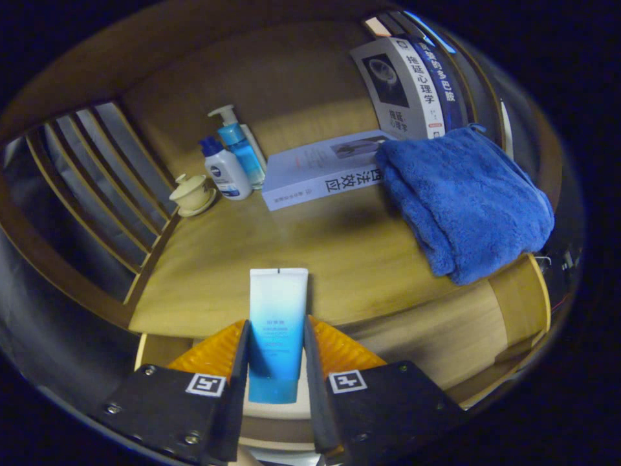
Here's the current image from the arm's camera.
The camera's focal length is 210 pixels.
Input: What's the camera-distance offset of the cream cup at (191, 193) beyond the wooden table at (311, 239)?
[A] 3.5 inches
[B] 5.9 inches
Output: [A]
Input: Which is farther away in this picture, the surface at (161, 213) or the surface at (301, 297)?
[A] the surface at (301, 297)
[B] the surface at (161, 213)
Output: [B]
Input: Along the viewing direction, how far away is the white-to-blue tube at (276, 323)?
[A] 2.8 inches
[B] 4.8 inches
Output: [B]
